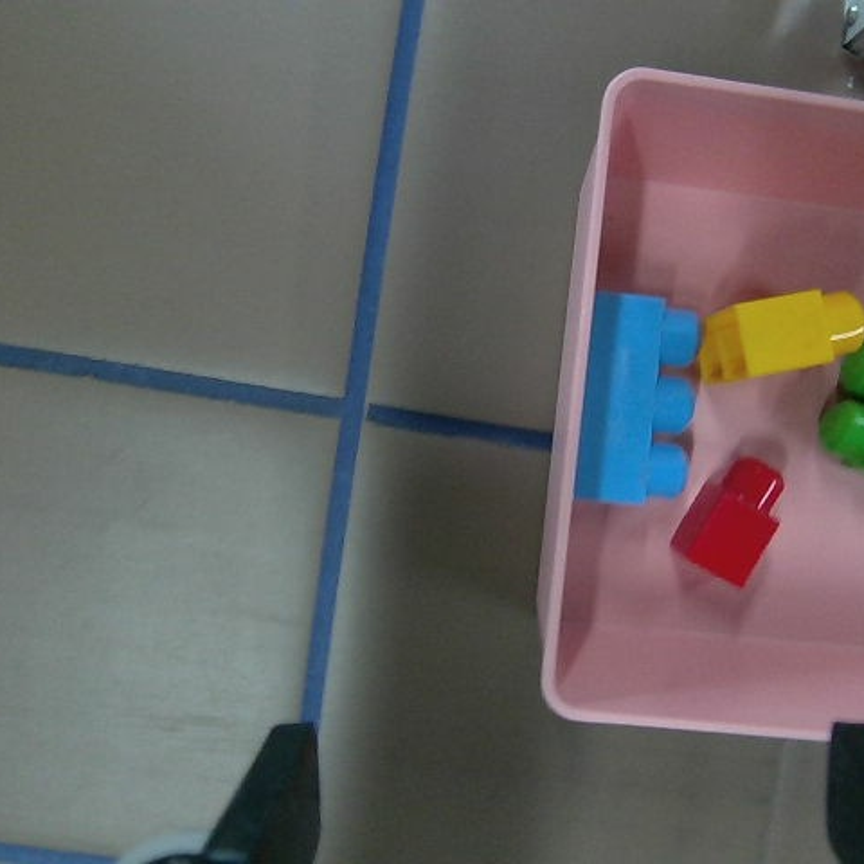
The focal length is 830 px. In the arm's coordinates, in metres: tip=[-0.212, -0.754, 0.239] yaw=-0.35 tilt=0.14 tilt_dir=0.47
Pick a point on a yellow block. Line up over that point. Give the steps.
Yellow block: at (791, 332)
Spot straight below the gripper: (497, 548)
Offset right in the image ≈ 0.125 m
Offset up in the image ≈ 0.098 m
Image right, in the arm's axes = (cos(yaw), sin(yaw)) = (cos(-0.35), sin(-0.35)) = (0.939, -0.343)
Image up, in the arm's axes = (-sin(yaw), cos(yaw)) = (0.343, 0.939)
Move = offset right · image right + offset up · image up = 0.125 · (0.939, -0.343) + 0.098 · (0.343, 0.939) = (0.151, 0.049) m
New position = tip + move = (-0.212, -0.754) + (0.151, 0.049) = (-0.061, -0.705) m
Length of the move = √(0.151² + 0.049²) = 0.159 m
Lined up before the move (within 0.02 m)? 0.159 ≥ 0.02, so no
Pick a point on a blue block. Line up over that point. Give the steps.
Blue block: at (639, 337)
Spot straight below the gripper: (497, 548)
Offset right in the image ≈ 0.062 m
Offset up in the image ≈ 0.097 m
Image right, in the arm's axes = (cos(yaw), sin(yaw)) = (cos(-0.35), sin(-0.35)) = (0.939, -0.343)
Image up, in the arm's axes = (-sin(yaw), cos(yaw)) = (0.343, 0.939)
Move = offset right · image right + offset up · image up = 0.062 · (0.939, -0.343) + 0.097 · (0.343, 0.939) = (0.091, 0.070) m
New position = tip + move = (-0.212, -0.754) + (0.091, 0.070) = (-0.121, -0.684) m
Length of the move = √(0.091² + 0.070²) = 0.115 m
Lined up before the move (within 0.02 m)? 0.115 ≥ 0.02, so no
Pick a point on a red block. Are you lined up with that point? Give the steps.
Red block: at (722, 535)
Spot straight below the gripper: (497, 548)
Offset right in the image ≈ 0.100 m
Offset up in the image ≈ 0.008 m
Image right, in the arm's axes = (cos(yaw), sin(yaw)) = (cos(-0.35), sin(-0.35)) = (0.939, -0.343)
Image up, in the arm's axes = (-sin(yaw), cos(yaw)) = (0.343, 0.939)
Move = offset right · image right + offset up · image up = 0.100 · (0.939, -0.343) + 0.008 · (0.343, 0.939) = (0.097, -0.027) m
New position = tip + move = (-0.212, -0.754) + (0.097, -0.027) = (-0.115, -0.781) m
Length of the move = √(0.097² + (-0.027)²) = 0.101 m
Lined up (within 0.02 m)? 0.101 ≥ 0.02, so no
